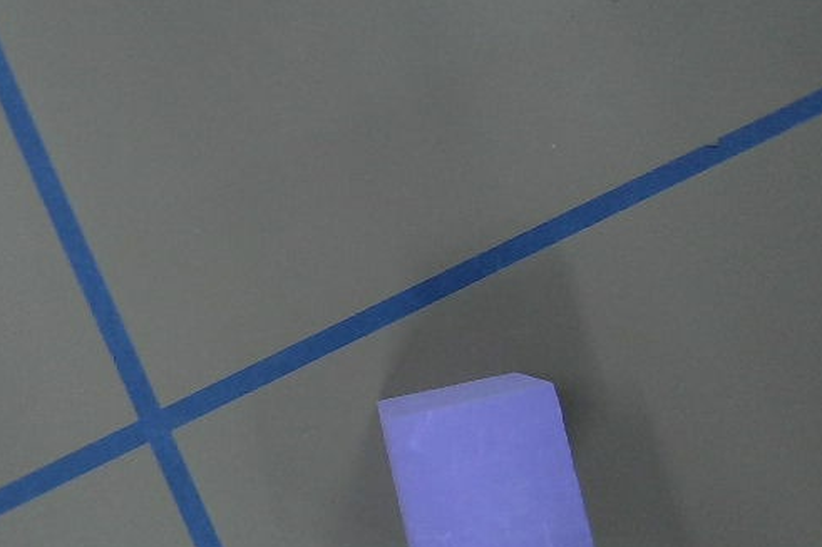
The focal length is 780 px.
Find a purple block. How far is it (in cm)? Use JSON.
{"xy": [481, 460], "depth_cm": 22.8}
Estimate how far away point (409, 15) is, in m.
0.311
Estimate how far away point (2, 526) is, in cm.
28.9
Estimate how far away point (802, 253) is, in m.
0.307
